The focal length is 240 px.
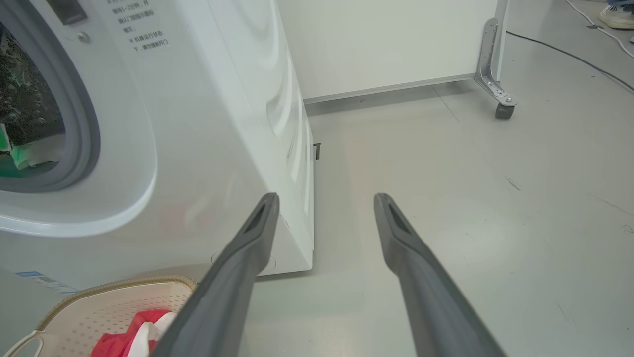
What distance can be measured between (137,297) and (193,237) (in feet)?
0.498

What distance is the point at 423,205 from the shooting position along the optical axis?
524 millimetres

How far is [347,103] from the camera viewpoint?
87.8cm

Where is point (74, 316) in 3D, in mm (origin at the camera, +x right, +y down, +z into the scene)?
(-375, 217, 360)

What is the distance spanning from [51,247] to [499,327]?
0.690 m

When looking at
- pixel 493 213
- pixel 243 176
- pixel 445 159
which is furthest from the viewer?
pixel 445 159

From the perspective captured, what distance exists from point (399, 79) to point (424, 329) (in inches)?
31.43

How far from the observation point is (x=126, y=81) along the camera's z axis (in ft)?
0.672

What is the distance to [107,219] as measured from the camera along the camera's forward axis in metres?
0.333

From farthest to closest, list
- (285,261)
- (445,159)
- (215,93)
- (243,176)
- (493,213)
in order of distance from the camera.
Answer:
(445,159) > (493,213) > (285,261) > (243,176) > (215,93)

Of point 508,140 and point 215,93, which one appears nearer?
point 215,93

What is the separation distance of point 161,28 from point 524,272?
0.574m

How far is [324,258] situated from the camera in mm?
477

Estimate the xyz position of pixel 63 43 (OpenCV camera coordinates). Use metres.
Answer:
(-0.201, -0.108, 0.183)

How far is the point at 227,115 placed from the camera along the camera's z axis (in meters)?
0.214

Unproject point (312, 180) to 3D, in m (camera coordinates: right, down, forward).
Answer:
(-0.005, 0.008, 0.612)

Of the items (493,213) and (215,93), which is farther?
(493,213)

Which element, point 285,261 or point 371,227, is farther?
point 371,227

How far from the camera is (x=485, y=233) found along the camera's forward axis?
45.3cm

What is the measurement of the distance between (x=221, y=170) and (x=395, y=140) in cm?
55.2

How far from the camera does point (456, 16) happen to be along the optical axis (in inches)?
23.93

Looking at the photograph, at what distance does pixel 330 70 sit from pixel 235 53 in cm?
54.5

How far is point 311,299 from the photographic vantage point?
0.424 meters
